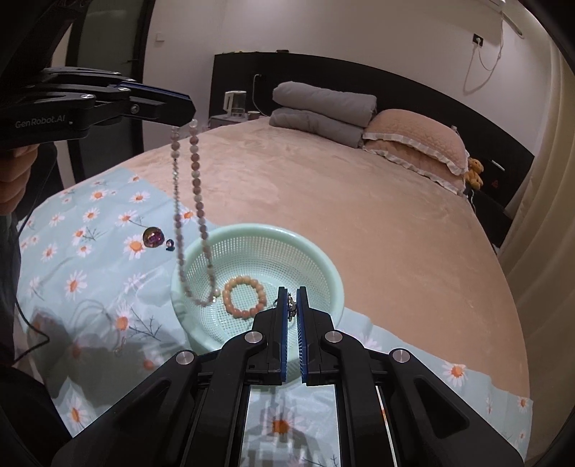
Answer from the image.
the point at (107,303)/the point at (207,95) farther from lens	the point at (207,95)
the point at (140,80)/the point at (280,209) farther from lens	the point at (140,80)
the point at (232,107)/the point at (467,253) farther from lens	the point at (232,107)
